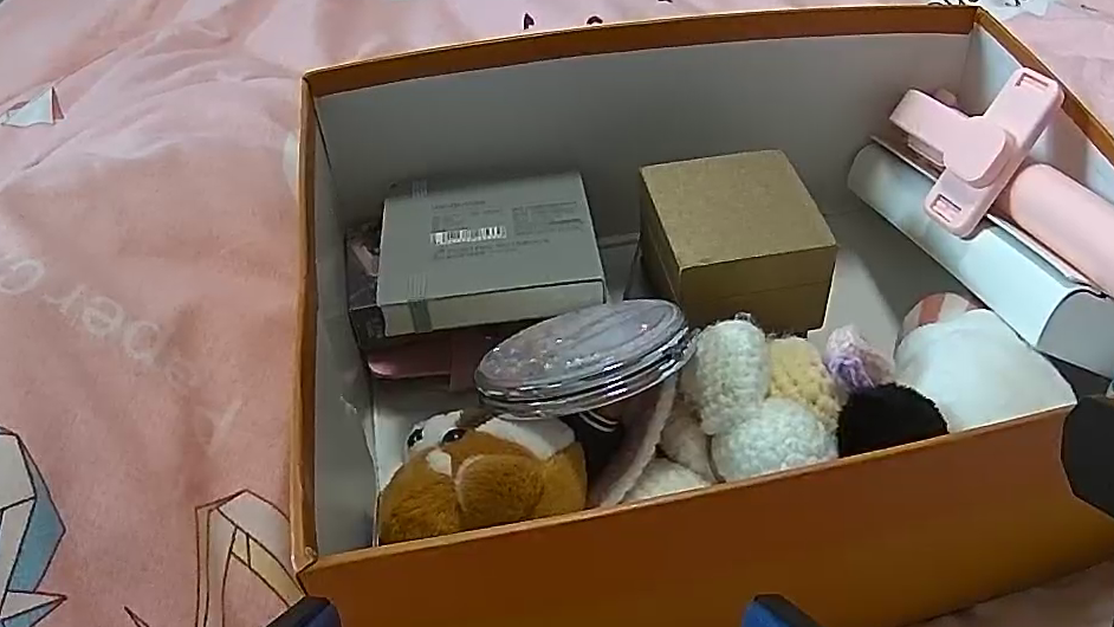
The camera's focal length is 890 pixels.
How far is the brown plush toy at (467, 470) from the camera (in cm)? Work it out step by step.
Real size ≈ 5.9 cm
Edge pixels: (387, 484), (581, 451)
Size in pixels = √((581 - 387)² + (484 - 451)²) = 197 px
Depth = focal length · real size / size in pixels = 890 · 5.9 / 197 = 26.7 cm
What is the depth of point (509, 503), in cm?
24.2
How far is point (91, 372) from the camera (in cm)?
26.8
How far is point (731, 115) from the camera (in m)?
0.362
